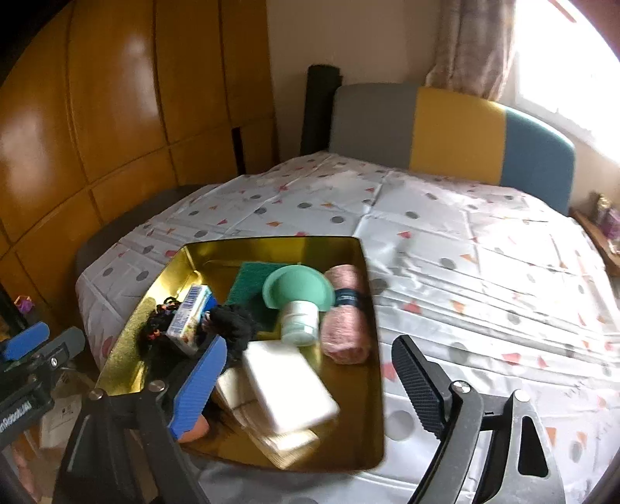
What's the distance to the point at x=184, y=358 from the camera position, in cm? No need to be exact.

21 centimetres.

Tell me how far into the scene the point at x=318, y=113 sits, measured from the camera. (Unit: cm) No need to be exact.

98 centimetres.

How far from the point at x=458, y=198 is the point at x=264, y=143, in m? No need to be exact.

1.15 metres.

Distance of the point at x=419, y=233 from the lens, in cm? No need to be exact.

42 centimetres.

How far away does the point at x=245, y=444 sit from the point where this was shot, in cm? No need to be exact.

17 centimetres.

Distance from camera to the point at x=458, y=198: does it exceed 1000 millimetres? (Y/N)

N.

